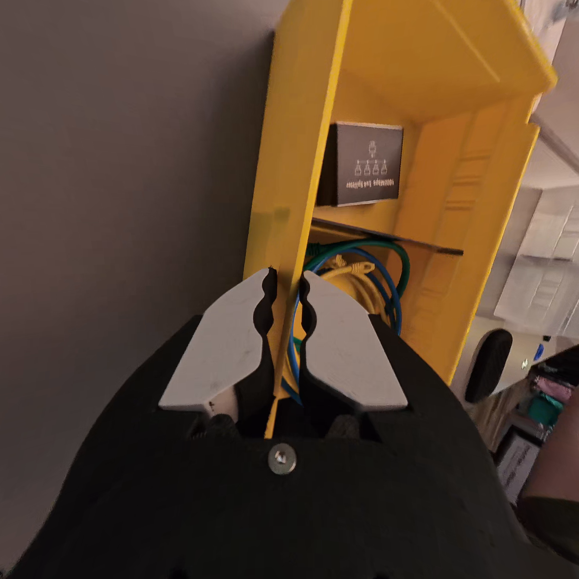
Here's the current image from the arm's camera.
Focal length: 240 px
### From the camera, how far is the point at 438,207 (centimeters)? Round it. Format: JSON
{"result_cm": 25}

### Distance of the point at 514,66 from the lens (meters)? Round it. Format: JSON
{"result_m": 0.17}

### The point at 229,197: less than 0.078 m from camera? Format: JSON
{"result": false}

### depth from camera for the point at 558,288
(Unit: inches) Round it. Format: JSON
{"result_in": 18}

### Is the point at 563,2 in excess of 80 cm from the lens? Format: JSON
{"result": false}

